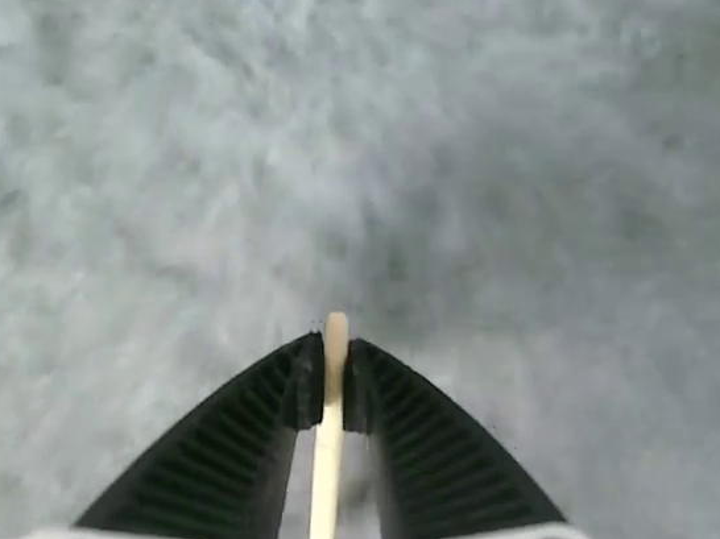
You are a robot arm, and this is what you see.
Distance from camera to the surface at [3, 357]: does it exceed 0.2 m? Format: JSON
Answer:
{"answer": false}
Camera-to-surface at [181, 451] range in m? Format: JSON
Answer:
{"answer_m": 0.093}
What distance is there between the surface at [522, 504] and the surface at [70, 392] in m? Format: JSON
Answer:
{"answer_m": 0.110}
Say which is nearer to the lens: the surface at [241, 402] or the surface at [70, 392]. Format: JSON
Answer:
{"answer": "surface at [241, 402]"}
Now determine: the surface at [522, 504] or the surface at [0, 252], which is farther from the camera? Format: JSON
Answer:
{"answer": "surface at [0, 252]"}
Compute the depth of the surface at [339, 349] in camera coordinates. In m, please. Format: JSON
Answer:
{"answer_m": 0.131}
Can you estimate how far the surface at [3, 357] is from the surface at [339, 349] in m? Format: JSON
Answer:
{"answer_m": 0.079}
